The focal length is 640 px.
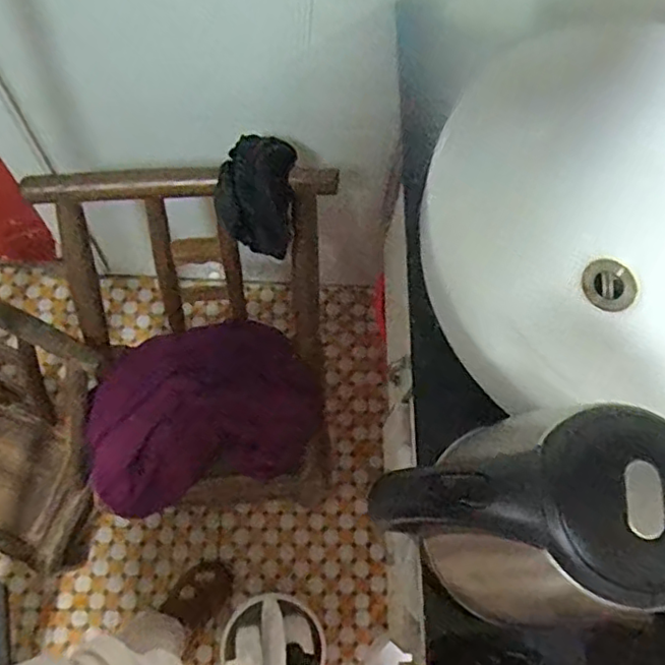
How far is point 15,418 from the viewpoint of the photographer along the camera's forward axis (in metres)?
1.142

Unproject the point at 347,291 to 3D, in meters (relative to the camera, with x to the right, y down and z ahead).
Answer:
(0.032, -0.090, 1.402)

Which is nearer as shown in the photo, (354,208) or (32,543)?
(32,543)

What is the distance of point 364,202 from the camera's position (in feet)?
4.284

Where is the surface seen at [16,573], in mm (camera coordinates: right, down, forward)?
(-610, 467, 1238)

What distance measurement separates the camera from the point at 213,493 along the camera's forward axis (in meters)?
1.298

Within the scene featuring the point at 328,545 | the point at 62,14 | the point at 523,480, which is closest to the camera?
the point at 523,480

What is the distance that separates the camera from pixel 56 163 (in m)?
1.027

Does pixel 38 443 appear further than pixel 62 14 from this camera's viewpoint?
Yes

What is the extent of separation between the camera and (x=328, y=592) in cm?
124.7

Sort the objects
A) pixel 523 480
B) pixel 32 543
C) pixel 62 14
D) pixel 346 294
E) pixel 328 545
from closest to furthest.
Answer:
pixel 523 480 < pixel 62 14 < pixel 32 543 < pixel 328 545 < pixel 346 294

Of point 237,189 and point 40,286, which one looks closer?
point 237,189

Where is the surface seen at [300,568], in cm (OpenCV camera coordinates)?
(-6.3, 46.6, 126.2)

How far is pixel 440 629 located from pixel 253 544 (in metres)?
0.828

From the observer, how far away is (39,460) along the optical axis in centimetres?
109.9

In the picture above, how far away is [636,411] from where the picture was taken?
1.161ft

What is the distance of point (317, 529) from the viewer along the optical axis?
1277mm

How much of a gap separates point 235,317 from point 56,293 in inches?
22.89

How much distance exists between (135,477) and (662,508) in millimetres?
856

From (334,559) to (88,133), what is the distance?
0.888 metres

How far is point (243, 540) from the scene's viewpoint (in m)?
1.276

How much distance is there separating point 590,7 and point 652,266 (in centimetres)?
30.1

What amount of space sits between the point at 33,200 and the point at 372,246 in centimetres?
72.9
